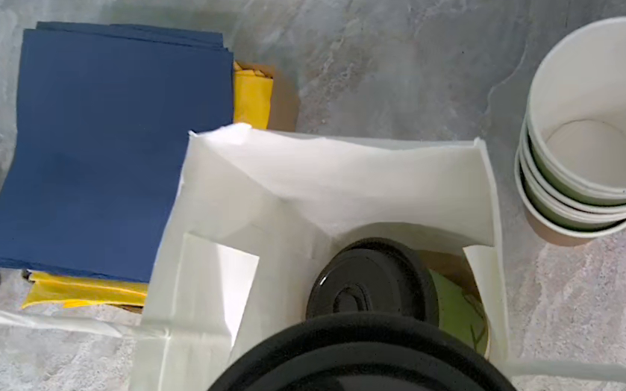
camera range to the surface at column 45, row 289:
44.5 cm
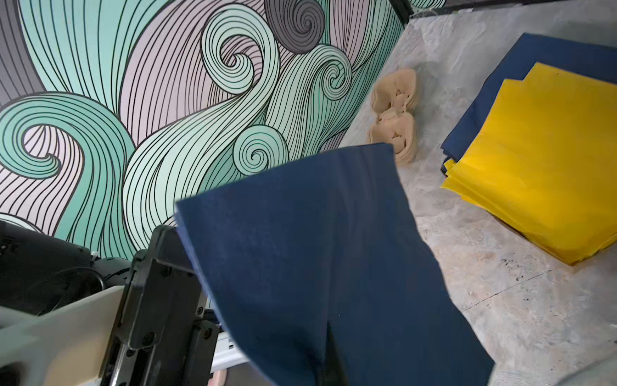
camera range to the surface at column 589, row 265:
29.7 cm
